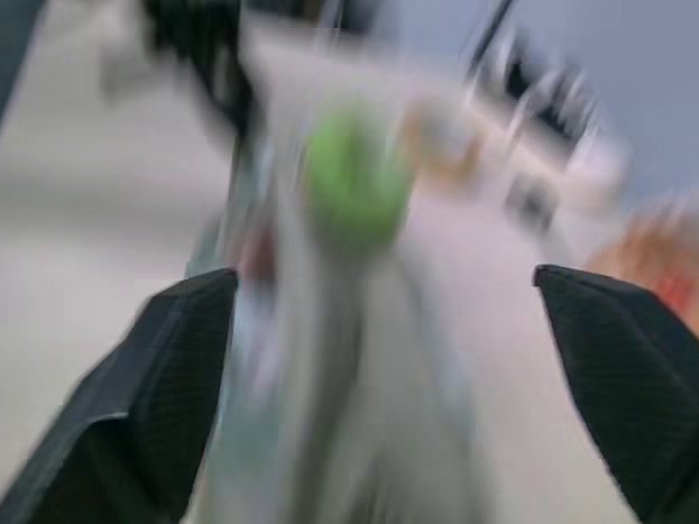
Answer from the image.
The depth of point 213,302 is 3.3 inches.
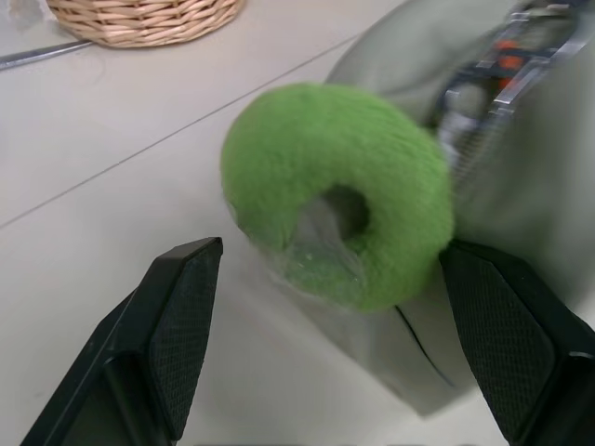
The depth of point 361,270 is 3.5 inches.
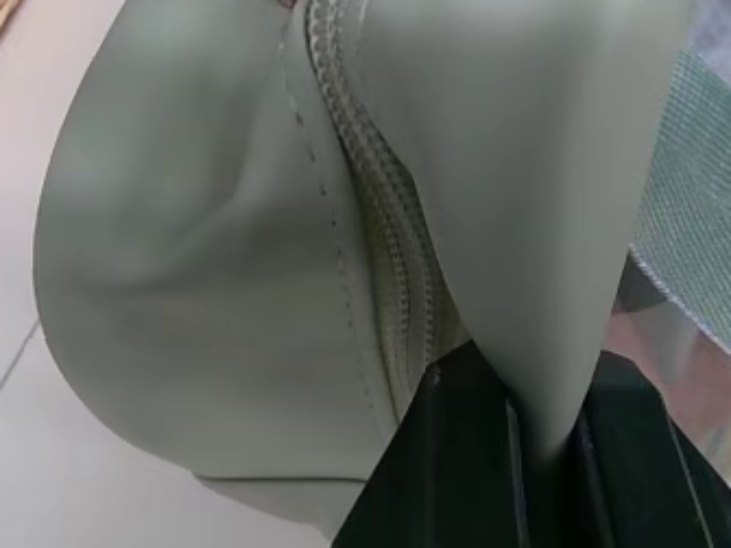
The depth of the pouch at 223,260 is 4.1 inches.
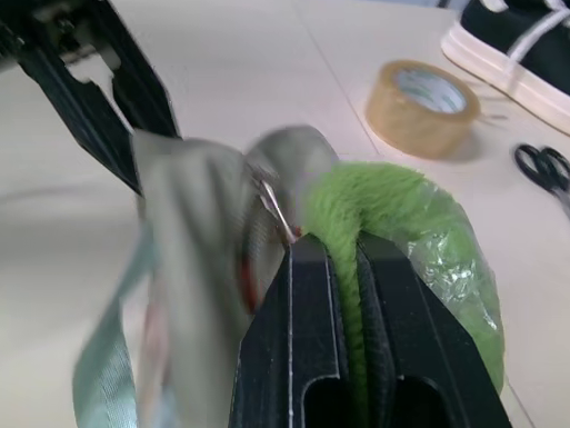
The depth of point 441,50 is 22.0 inches.
